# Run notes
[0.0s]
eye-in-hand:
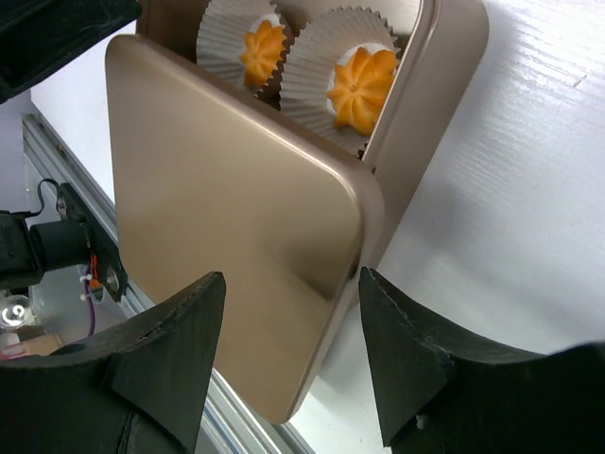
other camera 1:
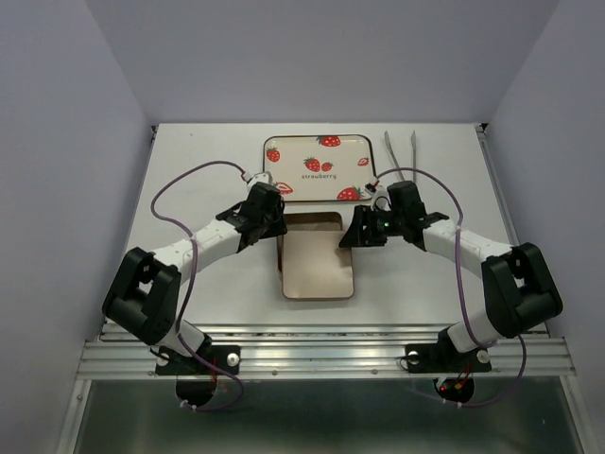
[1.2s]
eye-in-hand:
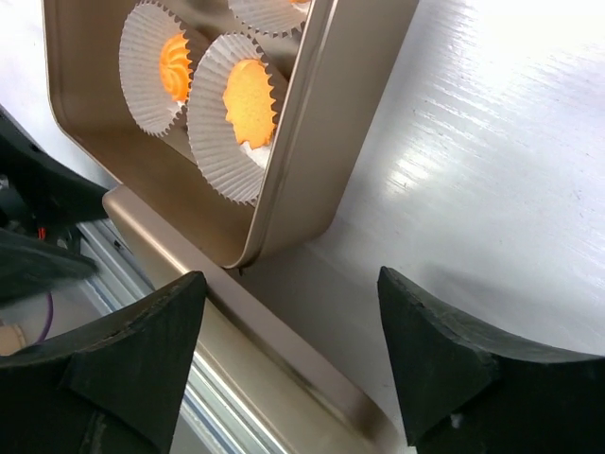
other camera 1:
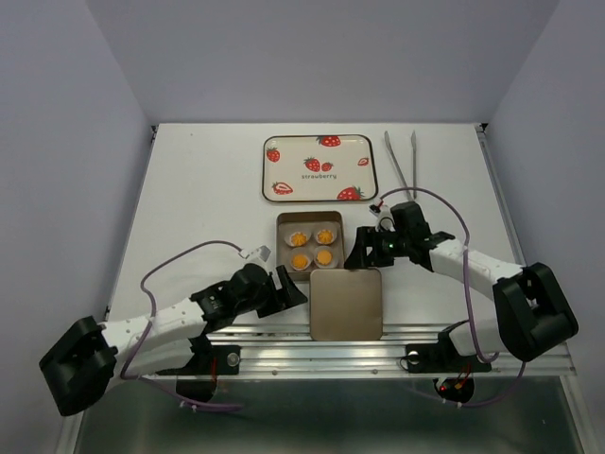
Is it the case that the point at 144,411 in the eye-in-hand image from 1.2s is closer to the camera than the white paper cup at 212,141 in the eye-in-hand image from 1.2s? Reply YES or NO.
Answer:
YES
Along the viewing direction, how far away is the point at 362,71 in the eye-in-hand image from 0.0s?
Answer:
Around 18.3 centimetres
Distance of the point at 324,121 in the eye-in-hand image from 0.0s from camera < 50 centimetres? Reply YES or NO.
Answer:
YES
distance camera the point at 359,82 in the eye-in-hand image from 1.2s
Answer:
Around 14.0 centimetres
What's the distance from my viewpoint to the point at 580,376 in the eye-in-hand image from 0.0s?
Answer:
Around 3.5 centimetres
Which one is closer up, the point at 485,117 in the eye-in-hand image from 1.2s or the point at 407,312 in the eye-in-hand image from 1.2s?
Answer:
The point at 407,312 in the eye-in-hand image from 1.2s
